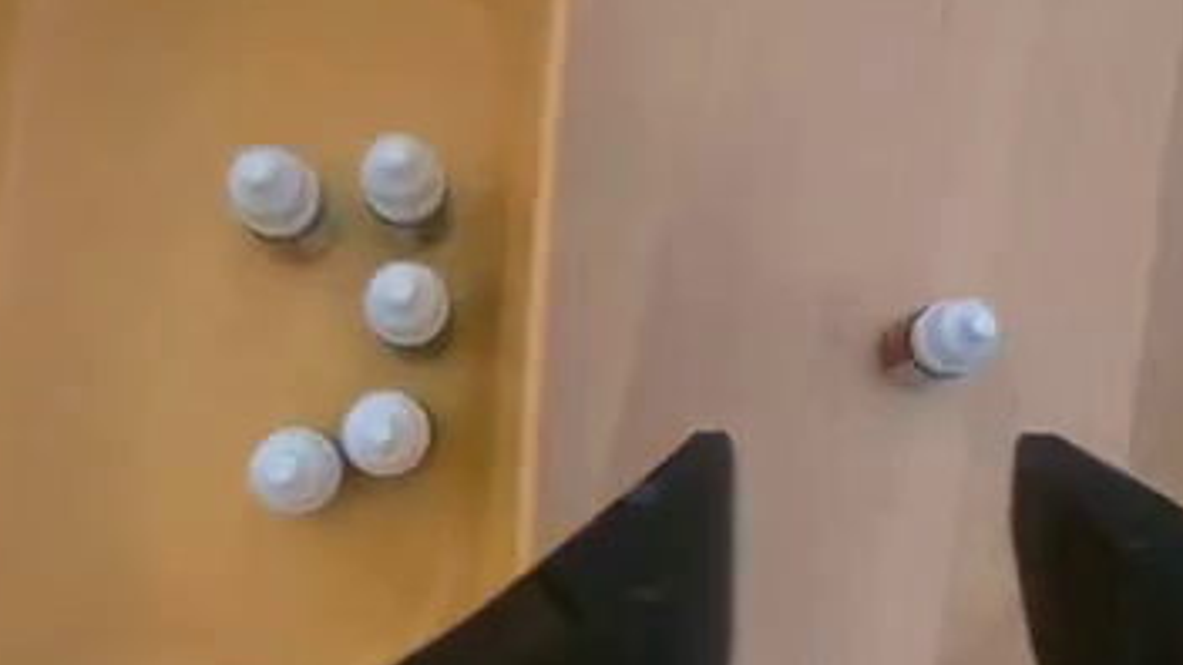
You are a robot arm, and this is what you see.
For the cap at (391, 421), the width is 1.9cm.
